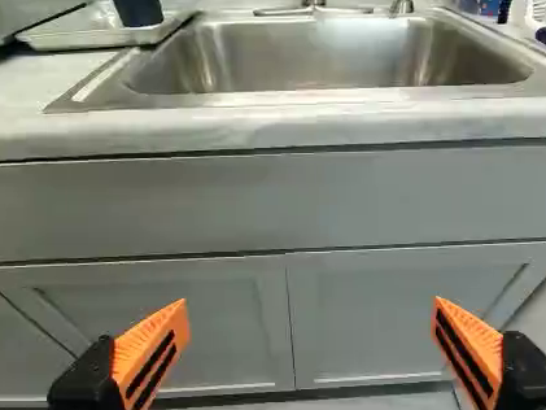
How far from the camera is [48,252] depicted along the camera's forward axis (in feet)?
1.516

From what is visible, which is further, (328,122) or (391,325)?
(391,325)

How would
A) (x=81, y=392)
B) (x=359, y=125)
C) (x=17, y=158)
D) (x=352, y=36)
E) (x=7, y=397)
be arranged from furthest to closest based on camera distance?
(x=7, y=397) > (x=352, y=36) > (x=17, y=158) > (x=359, y=125) > (x=81, y=392)

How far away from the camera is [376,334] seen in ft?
2.057

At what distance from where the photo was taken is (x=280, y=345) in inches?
26.23

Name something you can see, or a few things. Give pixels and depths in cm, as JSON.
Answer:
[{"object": "sink", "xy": [336, 53], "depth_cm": 71.6}, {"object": "tray", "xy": [83, 35], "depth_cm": 54.4}, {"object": "grey cabinets", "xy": [225, 323], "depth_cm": 59.9}]

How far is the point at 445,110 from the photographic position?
1.044ft

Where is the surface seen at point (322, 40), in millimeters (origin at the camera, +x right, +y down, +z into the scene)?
(110, -353, 705)

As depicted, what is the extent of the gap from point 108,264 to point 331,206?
33.6cm

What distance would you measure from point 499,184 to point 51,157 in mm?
522

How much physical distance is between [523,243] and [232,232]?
1.437 feet

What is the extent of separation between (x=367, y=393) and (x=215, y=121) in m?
0.918

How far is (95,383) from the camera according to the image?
110 mm

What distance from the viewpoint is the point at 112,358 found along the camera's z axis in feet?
0.410

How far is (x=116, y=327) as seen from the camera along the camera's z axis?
611mm

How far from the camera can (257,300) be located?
1.786 feet

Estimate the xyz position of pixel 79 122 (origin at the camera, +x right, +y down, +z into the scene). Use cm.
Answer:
(-19.4, -8.1, 34.6)

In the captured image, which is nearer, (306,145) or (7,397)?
(306,145)
